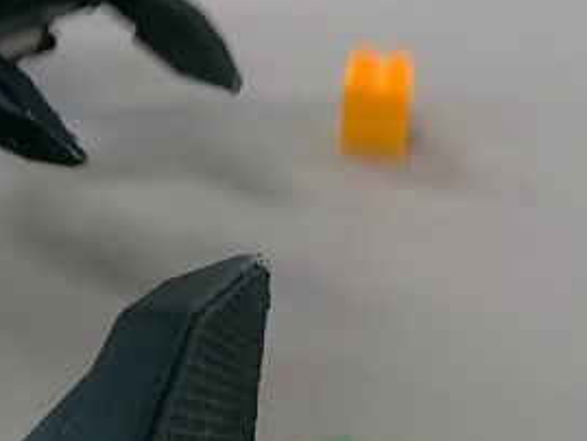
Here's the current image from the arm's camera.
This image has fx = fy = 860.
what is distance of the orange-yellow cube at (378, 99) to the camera Its depth is about 383 millimeters.
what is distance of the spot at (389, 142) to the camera Its depth is about 397 millimeters.
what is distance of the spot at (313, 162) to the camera Its depth is about 396 millimeters.
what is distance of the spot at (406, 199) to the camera Its depth is about 375 millimeters.
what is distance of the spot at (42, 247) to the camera Its depth is about 342 millimeters.
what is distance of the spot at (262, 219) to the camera Its depth is about 360 millimeters.
